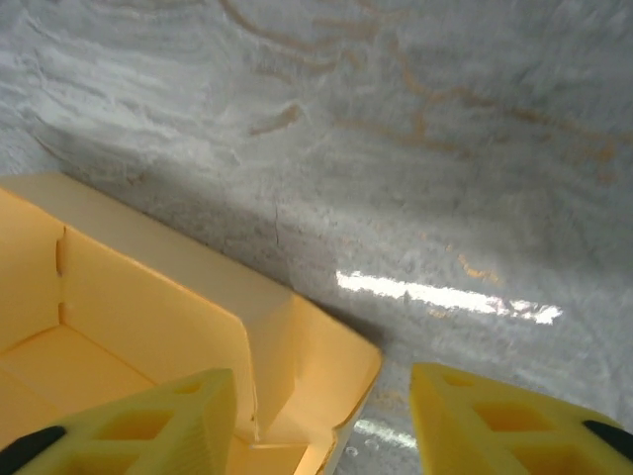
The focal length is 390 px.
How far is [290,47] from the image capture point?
13.4 cm

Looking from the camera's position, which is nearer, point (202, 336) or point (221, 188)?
point (221, 188)

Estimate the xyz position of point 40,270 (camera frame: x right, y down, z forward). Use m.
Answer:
(-0.152, 0.018, 0.209)

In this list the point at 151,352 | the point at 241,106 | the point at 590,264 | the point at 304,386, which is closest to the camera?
the point at 590,264

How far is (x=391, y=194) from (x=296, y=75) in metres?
0.05

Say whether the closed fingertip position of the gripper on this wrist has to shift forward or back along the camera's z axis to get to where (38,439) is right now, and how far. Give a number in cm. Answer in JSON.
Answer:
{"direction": "back", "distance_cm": 3.2}

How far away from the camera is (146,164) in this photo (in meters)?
0.18

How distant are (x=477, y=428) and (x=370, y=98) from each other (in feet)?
0.33

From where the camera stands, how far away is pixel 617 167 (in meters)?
0.11

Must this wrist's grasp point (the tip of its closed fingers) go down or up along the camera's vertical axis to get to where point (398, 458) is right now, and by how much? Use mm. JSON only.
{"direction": "down", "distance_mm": 61}

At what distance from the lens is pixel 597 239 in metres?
0.11

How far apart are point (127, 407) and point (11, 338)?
0.20 meters

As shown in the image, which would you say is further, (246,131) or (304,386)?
(304,386)

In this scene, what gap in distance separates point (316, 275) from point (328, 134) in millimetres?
56

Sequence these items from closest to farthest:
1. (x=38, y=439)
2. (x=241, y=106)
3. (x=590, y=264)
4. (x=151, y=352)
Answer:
1. (x=38, y=439)
2. (x=590, y=264)
3. (x=241, y=106)
4. (x=151, y=352)

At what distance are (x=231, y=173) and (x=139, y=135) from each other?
0.168 feet

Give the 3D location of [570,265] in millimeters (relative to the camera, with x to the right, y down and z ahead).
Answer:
(78, 9, 118)

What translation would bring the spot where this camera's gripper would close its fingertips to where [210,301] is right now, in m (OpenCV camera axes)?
(-0.039, -0.013, 0.043)

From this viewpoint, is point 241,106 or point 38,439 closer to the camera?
point 38,439

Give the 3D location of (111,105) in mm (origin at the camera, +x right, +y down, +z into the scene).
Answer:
(-94, -61, 175)

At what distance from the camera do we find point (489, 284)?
0.13 m

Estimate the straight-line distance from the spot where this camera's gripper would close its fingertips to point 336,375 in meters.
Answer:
0.07

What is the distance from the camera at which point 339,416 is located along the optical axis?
0.553 ft

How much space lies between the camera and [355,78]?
12.8 centimetres

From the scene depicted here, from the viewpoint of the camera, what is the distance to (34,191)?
0.568ft

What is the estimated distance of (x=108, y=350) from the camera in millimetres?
224

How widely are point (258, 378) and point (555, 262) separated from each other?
0.11 m
